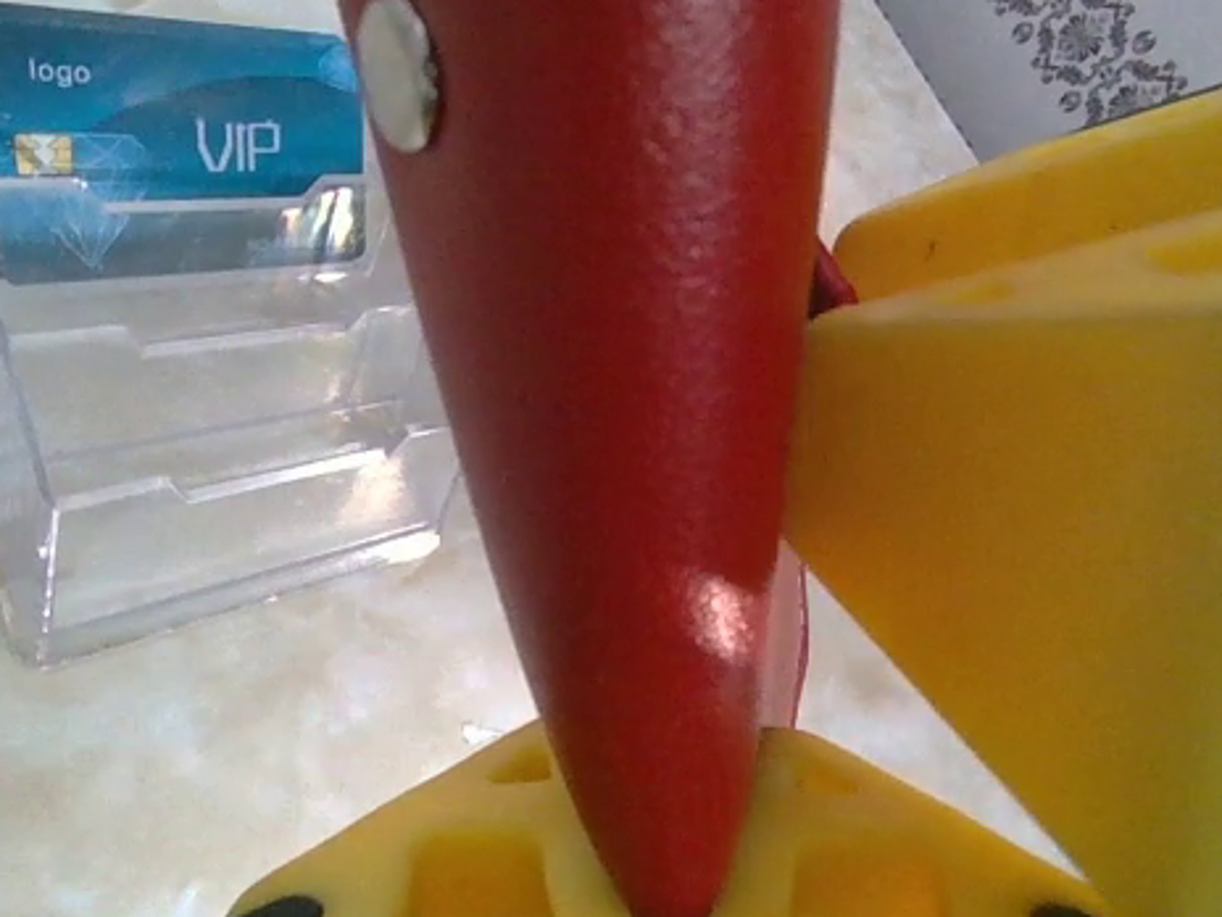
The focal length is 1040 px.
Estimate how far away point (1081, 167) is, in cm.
10.6
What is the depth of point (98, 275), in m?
0.232
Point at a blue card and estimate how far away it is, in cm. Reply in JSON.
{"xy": [159, 146], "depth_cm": 23.4}
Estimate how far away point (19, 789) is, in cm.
20.6
